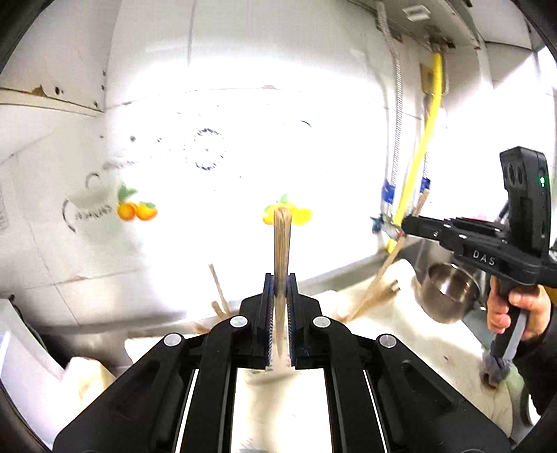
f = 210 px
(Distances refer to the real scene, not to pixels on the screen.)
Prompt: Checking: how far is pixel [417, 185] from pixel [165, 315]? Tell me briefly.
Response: Roughly 645 mm in a straight line.

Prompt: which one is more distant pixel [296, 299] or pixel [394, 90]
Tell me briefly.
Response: I think pixel [394, 90].

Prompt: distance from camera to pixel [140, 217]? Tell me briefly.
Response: About 265 mm.

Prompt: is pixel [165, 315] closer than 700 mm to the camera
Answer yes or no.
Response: yes

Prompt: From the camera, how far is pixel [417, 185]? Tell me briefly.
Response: Close to 465 mm.

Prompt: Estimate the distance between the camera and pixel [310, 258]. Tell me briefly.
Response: About 431 mm from the camera.

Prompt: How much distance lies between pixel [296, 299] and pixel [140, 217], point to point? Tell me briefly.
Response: Somewhere around 274 mm.

